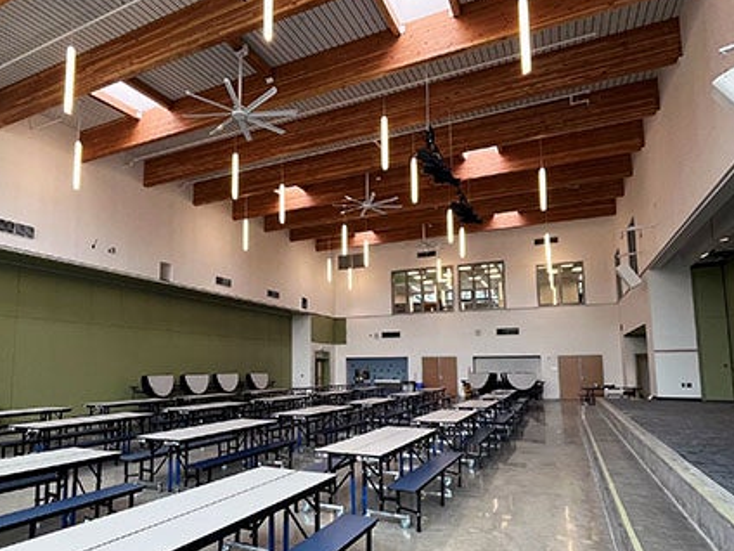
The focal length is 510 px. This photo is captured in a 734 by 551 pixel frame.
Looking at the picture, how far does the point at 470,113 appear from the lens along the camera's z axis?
8.80 metres

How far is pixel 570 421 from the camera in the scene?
11.4 meters

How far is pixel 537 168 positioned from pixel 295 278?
823 cm

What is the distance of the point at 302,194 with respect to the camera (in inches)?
540

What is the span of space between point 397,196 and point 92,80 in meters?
8.26

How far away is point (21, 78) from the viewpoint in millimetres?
7560

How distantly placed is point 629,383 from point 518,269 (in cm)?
488

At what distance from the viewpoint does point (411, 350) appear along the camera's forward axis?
756 inches

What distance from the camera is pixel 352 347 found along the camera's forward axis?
2002cm

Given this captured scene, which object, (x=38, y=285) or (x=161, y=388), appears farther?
(x=161, y=388)

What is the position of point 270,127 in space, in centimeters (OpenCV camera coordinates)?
(-132, -194, 691)

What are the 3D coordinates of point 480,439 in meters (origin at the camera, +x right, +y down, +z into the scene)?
(1.60, 2.41, 7.57)

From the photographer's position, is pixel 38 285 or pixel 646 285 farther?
pixel 646 285

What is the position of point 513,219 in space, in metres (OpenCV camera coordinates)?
(4.62, -1.74, 17.81)

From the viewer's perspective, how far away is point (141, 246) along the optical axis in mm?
10604

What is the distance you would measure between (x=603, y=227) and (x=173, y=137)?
1392 cm

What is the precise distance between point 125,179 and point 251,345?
689cm

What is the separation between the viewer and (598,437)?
24.9ft

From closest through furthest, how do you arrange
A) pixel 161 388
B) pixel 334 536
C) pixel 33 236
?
pixel 334 536 → pixel 33 236 → pixel 161 388

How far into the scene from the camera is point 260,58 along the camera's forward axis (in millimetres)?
7630

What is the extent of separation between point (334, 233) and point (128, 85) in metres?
10.3

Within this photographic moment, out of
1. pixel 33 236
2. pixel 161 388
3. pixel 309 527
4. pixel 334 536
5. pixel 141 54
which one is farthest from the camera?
pixel 161 388

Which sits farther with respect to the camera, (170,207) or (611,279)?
(611,279)
